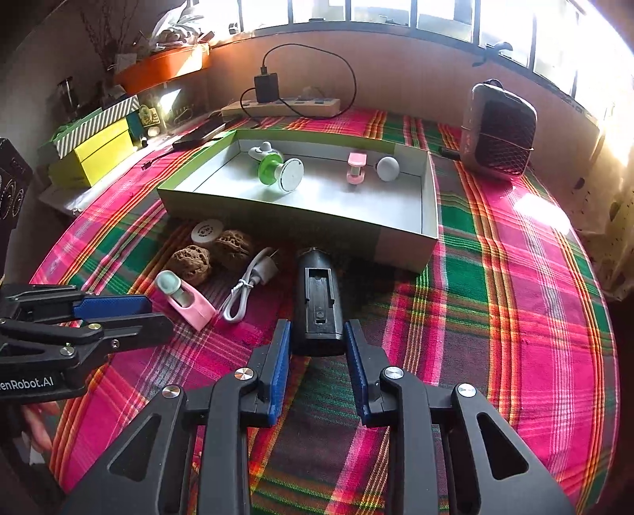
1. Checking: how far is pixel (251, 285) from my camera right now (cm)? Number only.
15.0
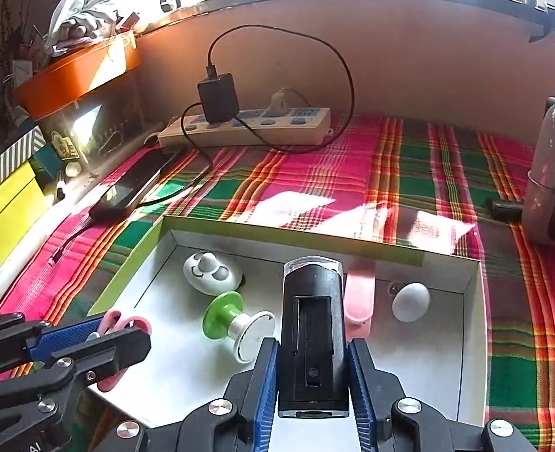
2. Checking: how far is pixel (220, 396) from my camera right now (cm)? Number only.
15.9
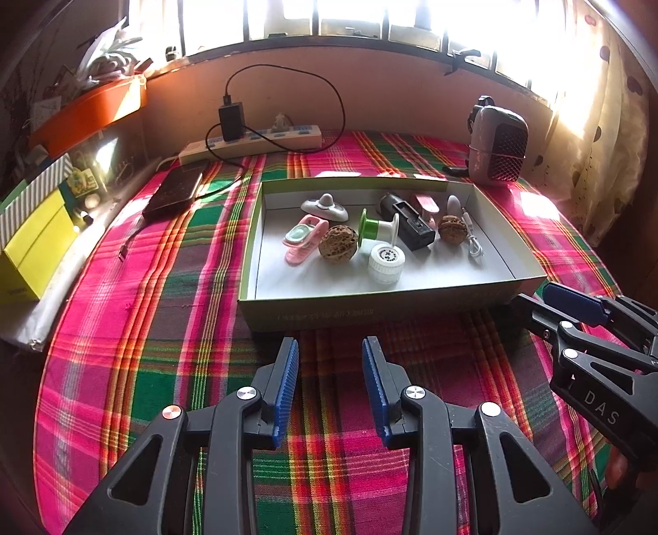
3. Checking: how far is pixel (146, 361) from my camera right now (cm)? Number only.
14.2
